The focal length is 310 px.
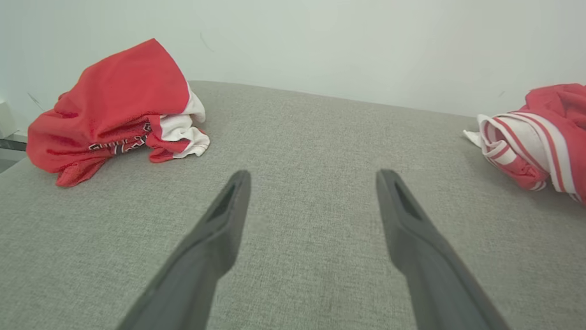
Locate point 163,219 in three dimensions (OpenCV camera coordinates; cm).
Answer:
(-9.7, 4.1, 23.4)

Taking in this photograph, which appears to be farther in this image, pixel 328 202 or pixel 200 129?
pixel 200 129

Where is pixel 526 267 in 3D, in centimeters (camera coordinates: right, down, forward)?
(16.3, 7.2, 20.2)

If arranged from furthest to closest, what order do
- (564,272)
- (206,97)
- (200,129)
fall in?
(206,97)
(200,129)
(564,272)

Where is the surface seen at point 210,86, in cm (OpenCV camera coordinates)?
(-12.3, -11.8, 46.9)

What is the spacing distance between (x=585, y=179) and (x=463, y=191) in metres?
0.087

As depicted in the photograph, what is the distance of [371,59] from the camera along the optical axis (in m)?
0.567

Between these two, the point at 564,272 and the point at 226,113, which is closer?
the point at 564,272

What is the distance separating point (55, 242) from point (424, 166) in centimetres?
30.8

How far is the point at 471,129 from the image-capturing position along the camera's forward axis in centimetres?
37.9

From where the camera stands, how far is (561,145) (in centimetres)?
22.7

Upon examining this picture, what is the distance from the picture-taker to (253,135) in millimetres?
329

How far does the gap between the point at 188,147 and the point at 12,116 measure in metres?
0.803

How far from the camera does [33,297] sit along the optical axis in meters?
0.185

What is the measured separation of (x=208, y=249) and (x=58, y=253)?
0.639 ft

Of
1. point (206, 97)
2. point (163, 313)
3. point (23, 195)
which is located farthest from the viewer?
point (206, 97)

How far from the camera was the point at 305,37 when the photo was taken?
0.570 metres

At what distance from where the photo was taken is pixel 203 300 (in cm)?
7.3

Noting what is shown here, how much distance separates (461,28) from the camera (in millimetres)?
513

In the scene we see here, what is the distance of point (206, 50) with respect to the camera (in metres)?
0.618

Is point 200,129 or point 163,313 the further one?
point 200,129

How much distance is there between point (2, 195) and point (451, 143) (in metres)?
0.435

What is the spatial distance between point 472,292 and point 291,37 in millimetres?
578
